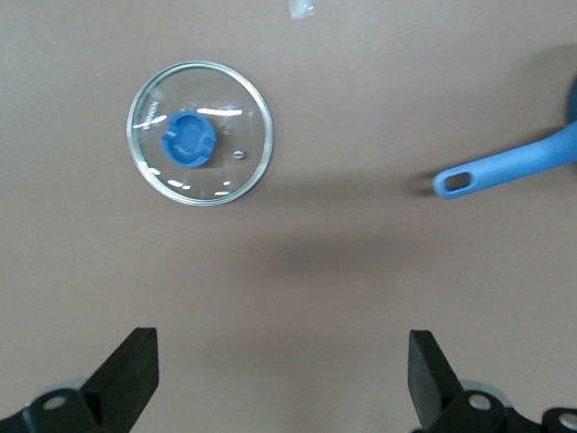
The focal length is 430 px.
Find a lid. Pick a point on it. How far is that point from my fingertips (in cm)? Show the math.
Where the fingertips would meet: at (285, 338), depth ≈ 16.4 cm
Lid: at (200, 122), depth ≈ 46.1 cm
Ahead = object depth - fingertip depth = 46.1 - 16.4 = 29.7 cm
Right of the fingertips ≈ -11.1 cm
Down from the fingertips ≈ -12.2 cm
Distance = √(ahead² + right² + down²) = √(29.7² + (-11.1)² + (-12.2)²) = 34.0 cm
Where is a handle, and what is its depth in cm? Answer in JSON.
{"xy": [574, 142], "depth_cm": 41.5}
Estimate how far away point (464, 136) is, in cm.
49.4
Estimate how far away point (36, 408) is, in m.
0.102
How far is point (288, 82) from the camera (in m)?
0.492
